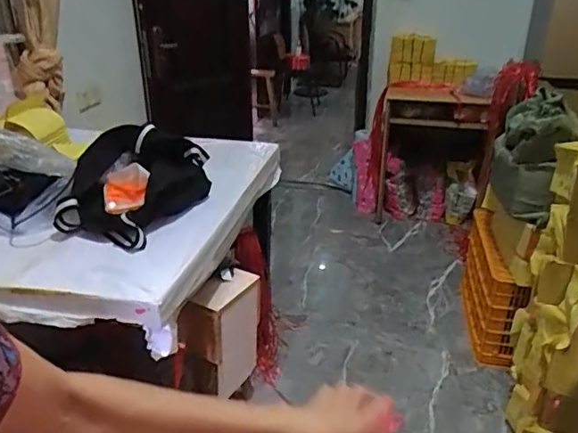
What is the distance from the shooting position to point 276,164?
1.82 metres

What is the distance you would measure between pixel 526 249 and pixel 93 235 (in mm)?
1387

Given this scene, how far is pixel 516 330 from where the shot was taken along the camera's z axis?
1.74 m

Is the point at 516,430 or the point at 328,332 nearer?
the point at 516,430

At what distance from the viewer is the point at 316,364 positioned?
200.8 centimetres

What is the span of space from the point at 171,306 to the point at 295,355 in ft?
3.55

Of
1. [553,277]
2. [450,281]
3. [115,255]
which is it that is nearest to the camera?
[115,255]

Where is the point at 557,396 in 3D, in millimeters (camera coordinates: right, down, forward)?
(739, 494, 1393)

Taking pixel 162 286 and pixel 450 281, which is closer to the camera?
pixel 162 286

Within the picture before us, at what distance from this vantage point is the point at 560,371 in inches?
53.96

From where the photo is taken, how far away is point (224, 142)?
5.767 feet

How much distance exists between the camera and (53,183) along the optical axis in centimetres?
128.1

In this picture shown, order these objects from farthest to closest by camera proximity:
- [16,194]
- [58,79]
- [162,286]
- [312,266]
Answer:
[312,266]
[58,79]
[16,194]
[162,286]

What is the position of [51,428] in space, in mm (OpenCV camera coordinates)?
(-193, 173, 426)

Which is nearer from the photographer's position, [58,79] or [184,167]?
[184,167]

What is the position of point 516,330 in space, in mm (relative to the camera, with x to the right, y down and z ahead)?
(776, 387, 1736)

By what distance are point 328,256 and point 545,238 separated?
1.37 metres

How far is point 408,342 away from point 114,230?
4.597 feet

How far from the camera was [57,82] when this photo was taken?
207.9cm

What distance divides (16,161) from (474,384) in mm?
1597

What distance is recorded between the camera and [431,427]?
1.76 meters

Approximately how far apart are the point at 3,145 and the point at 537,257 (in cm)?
146.7

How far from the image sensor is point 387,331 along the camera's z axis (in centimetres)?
217.4
